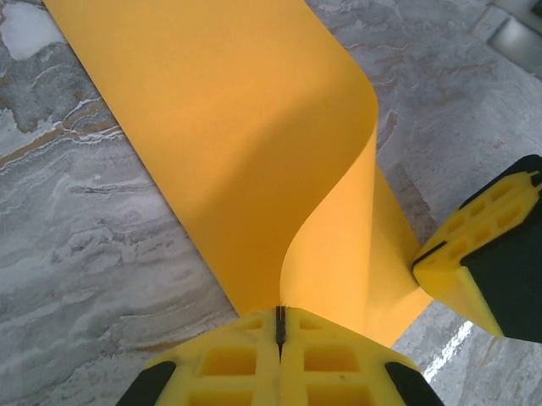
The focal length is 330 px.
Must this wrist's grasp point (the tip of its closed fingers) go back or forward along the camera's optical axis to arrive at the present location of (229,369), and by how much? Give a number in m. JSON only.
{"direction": "back", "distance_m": 0.021}

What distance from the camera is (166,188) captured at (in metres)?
0.119

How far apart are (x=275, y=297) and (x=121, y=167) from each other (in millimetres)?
74

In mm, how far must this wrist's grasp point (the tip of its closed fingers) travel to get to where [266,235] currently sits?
45

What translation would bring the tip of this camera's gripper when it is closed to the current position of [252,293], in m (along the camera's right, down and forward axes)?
(-0.010, -0.001, 0.034)

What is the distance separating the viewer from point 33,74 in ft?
0.349

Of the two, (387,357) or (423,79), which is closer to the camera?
(387,357)

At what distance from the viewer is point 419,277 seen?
6.07 inches

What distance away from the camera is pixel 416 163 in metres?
0.173

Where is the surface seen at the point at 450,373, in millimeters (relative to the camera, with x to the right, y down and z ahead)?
(88, 86, 166)

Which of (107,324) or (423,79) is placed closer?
(107,324)

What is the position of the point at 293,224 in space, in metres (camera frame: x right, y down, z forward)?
(0.007, 0.009, 0.137)

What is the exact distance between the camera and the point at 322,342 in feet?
0.230

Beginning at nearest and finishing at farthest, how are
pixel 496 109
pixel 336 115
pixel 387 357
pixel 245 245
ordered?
pixel 387 357, pixel 245 245, pixel 336 115, pixel 496 109

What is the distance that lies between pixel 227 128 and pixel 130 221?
0.050 m

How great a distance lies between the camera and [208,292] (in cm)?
12.1

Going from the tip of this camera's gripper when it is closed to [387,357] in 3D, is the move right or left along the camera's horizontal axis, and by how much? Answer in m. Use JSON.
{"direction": "right", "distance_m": 0.020}

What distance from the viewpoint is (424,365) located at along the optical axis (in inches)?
6.28

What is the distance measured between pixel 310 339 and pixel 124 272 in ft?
0.229

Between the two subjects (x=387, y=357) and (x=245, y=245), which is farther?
(x=245, y=245)

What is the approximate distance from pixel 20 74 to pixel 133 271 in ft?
0.238

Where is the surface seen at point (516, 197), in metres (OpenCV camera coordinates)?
(0.092, -0.002, 0.126)

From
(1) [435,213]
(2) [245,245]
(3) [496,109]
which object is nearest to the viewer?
(2) [245,245]

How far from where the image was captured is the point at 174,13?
128 millimetres

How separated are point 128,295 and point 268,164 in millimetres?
71

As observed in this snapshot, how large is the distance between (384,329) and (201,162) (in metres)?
0.109

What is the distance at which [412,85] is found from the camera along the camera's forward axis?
180 millimetres
